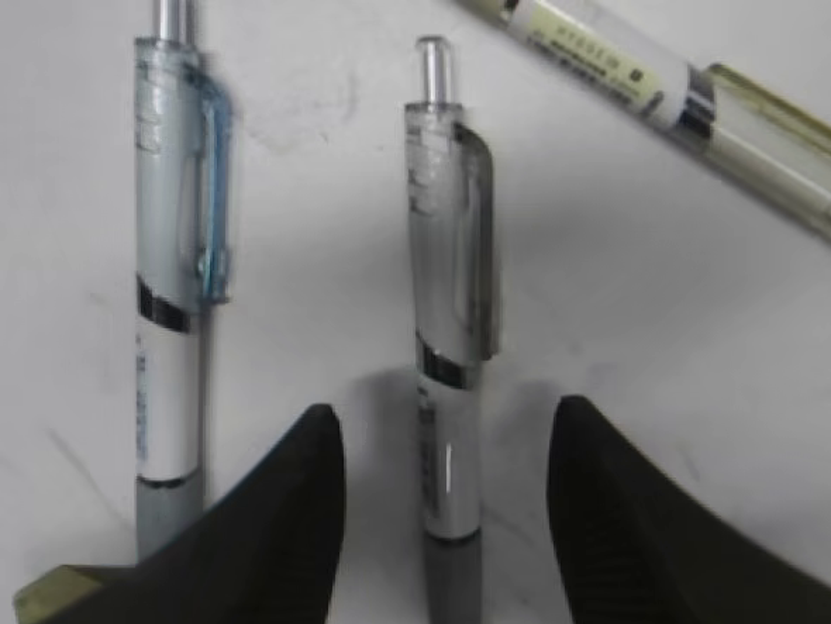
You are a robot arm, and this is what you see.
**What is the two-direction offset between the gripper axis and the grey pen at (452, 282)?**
Right: 0.1 centimetres, then up: 2.7 centimetres

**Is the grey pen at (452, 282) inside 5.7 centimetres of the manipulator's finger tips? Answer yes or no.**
Yes

